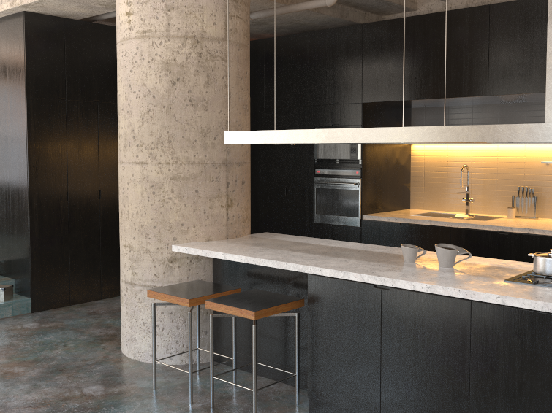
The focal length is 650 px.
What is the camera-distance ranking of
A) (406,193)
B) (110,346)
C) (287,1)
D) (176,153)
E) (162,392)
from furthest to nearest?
(406,193)
(287,1)
(110,346)
(176,153)
(162,392)

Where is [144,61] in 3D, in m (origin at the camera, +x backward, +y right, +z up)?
(-4.94, -0.99, 1.10)

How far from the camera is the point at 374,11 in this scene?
7.63 meters

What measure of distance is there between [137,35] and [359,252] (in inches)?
92.3

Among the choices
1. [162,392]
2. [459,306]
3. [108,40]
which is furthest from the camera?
[108,40]

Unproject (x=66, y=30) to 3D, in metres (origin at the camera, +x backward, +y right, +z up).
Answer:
(-6.82, -2.16, 1.83)

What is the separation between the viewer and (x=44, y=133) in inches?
264

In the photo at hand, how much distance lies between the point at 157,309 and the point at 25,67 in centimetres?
305

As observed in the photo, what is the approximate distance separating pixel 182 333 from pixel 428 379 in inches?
88.3

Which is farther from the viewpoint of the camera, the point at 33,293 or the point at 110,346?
the point at 33,293

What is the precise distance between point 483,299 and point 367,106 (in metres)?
4.15

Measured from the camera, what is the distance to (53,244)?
6.86 m

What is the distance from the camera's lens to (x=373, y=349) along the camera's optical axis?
144 inches

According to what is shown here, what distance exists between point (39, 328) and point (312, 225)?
3081 mm

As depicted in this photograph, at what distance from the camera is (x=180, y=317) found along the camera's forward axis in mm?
5053

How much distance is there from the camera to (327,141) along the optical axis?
160 inches

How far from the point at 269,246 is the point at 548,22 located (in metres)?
2.46

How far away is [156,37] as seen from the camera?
4.89m

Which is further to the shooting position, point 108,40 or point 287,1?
point 108,40

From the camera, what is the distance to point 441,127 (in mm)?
3514

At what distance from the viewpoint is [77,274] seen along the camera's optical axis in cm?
709

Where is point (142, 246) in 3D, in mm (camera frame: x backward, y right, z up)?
(-5080, -1022, -306)

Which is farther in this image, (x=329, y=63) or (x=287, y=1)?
(x=329, y=63)
